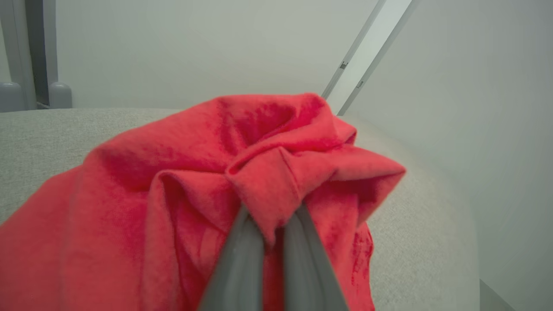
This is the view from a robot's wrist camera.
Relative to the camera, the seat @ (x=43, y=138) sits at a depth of 0.207 m.
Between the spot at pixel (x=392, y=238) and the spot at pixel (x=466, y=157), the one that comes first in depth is the spot at pixel (x=392, y=238).
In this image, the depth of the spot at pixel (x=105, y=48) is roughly 0.443 m.
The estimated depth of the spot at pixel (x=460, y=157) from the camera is 0.742 m.
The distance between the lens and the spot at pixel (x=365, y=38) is 1.060 m.
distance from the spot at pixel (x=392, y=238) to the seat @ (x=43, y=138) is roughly 0.430 m
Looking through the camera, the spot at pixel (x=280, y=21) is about 0.687 m away.
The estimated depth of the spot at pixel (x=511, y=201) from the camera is 0.669 m.
